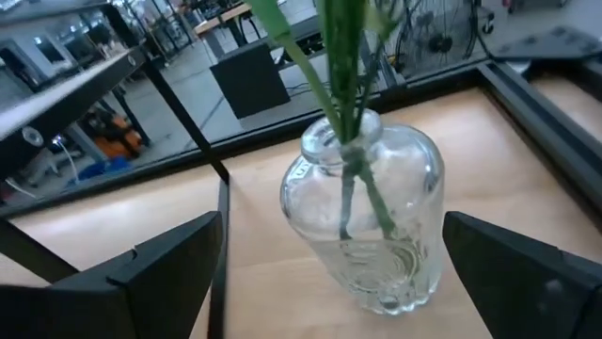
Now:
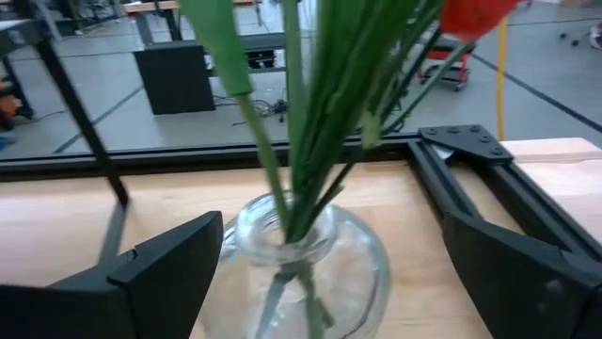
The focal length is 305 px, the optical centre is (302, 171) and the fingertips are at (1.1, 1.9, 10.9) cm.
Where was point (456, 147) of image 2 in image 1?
[534, 55]
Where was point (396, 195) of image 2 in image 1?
[469, 122]
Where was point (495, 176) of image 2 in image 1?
[589, 74]
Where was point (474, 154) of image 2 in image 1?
[559, 58]
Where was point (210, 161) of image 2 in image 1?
[287, 132]
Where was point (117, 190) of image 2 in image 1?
[219, 172]
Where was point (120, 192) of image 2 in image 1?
[222, 172]
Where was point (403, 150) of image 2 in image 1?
[474, 77]
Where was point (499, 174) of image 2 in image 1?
[593, 70]
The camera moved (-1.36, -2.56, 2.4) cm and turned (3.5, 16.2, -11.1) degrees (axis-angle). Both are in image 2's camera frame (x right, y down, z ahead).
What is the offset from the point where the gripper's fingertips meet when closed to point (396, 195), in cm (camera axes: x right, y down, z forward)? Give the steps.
In image 1: (469, 122)
Lens distortion: small
Without the rotation = (469, 122) rotated by (-3.5, -16.2, 11.1) degrees = (373, 167)
Parallax in y = 167 − 195 = -28 px
Pixels from centre = 167 − 171 = -4 px
Depth = (focal length × move down − pixels from centre × move ahead) / parallax = (305 × (-2.56) − (-4) × 2.4) / (-28) = (-780.8 − (-9.6)) / (-28) = -771.2 / (-28) = 27.5 cm
Right of the camera = (x − centre x) × depth / focal length = (396 − 302) × 27.5 / 305 = 8.5 cm
Down from the camera = (y − centre y) × depth / focal length = (195 − 171) × 27.5 / 305 = 2.2 cm
Offset = (right, down, depth) − fingertips = (8.5, 2.2, 27.5) − (1.1, 1.9, 10.9) = (7.4, 0.3, 16.6) cm
Is that point where the fingertips would close? no
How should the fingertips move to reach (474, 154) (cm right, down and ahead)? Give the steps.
In image 1: (559, 58)
Lens distortion: small
Without the rotation = (559, 58) rotated by (-3.5, -16.2, 11.1) degrees = (447, 130)
Parallax in x = 447 − 474 = -27 px
Pixels from centre = 447 − 302 = 145 px
Depth = (focal length × move right − pixels from centre × move ahead) / parallax = (305 × (-1.36) − 145 × 2.4) / (-27) = (-414.8 − 348) / (-27) = -762.8 / (-27) = 28.3 cm
Right of the camera = (x − centre x) × depth / focal length = (474 − 302) × 28.3 / 305 = 16.0 cm
Down from the camera = (y − centre y) × depth / focal length = (154 − 171) × 28.3 / 305 = -1.6 cm
Offset = (right, down, depth) − fingertips = (16.0, -1.6, 28.3) − (1.1, 1.9, 10.9) = (14.9, -3.5, 17.4) cm
Is that point where the fingertips would close? no
